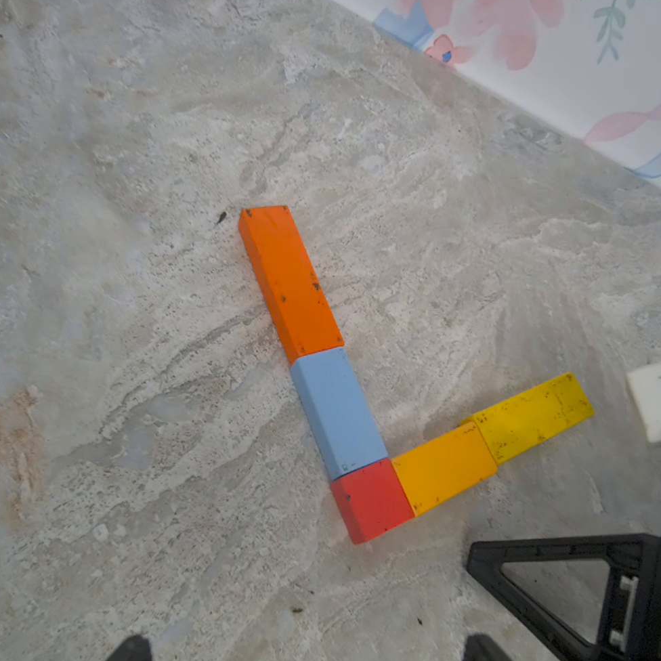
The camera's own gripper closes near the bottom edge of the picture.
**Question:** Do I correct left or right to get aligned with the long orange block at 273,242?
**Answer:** Left.

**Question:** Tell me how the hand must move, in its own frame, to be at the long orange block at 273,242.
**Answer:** Left: 2.1 centimeters, up: 4.5 centimeters, forward: 19.9 centimeters.

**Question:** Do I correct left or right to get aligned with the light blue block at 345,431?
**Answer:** Right.

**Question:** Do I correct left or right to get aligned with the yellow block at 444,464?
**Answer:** Right.

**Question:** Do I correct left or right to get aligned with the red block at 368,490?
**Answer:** Right.

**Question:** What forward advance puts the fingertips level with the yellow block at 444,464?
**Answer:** About 13.5 centimeters.

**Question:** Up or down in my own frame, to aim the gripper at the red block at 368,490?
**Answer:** Down.

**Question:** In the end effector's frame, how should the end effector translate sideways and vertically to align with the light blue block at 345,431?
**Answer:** Right: 1.7 centimeters, down: 3.0 centimeters.

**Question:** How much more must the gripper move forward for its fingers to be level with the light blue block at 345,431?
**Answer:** About 13.2 centimeters.

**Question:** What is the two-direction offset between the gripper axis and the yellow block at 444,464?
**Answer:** Right: 7.0 centimeters, down: 5.1 centimeters.

